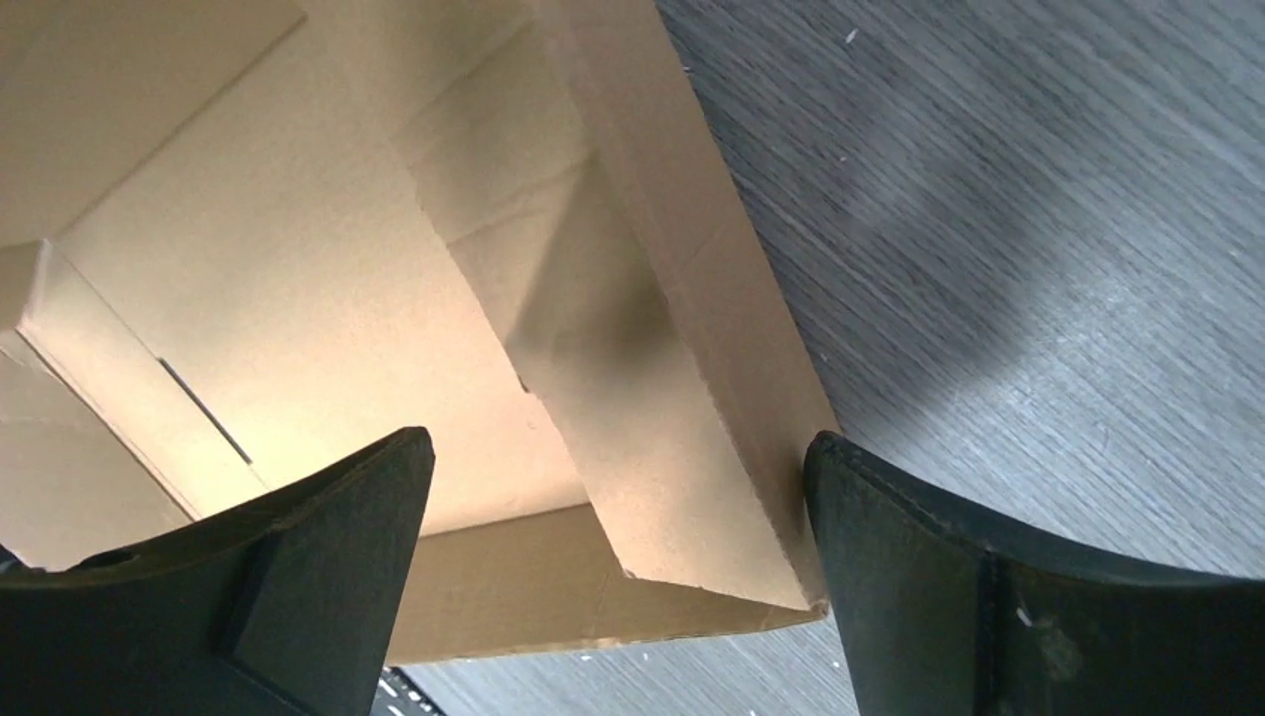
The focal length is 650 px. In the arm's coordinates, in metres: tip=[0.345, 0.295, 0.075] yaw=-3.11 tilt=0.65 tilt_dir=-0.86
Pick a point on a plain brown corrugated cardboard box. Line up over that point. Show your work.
Plain brown corrugated cardboard box: pixel (397, 217)
Where the gripper would land: (611, 444)
Gap right in the picture ~ -0.093 m
Gap up in the picture ~ 0.041 m
Picture right, in the arm's axes = (cos(yaw), sin(yaw)) = (cos(-3.11), sin(-3.11)) = (-1.000, -0.032)
Picture up, in the arm's axes = (-sin(yaw), cos(yaw)) = (0.032, -1.000)
Move = gap right * picture right + gap up * picture up = -0.093 * (-1.000, -0.032) + 0.041 * (0.032, -1.000) = (0.094, -0.038) m
Goal = tip + move = (0.345, 0.295) + (0.094, -0.038) = (0.439, 0.257) m
Distance to move = sqrt(0.094**2 + (-0.038)**2) = 0.101 m
Lined up before the move (within 0.02 m)? 0.101 >= 0.02, so no
